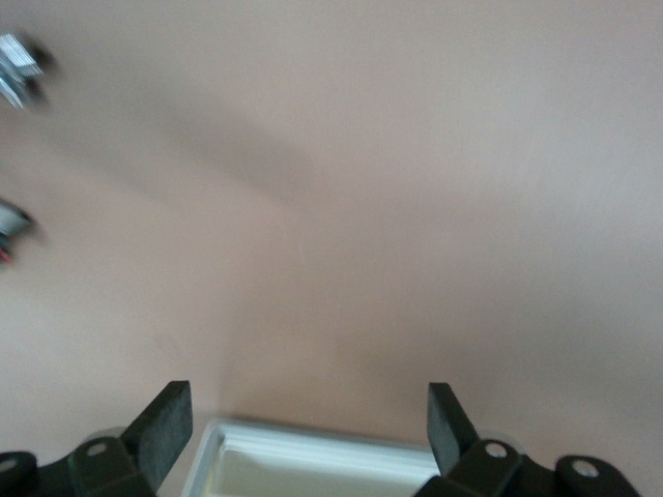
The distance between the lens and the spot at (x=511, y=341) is 378 millimeters.
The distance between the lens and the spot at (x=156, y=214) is 344 millimeters.
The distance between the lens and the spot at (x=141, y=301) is 383 millimeters.
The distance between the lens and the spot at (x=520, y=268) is 346 millimeters.
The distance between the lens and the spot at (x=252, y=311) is 380 millimeters.
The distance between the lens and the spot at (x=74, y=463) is 98 millimeters.
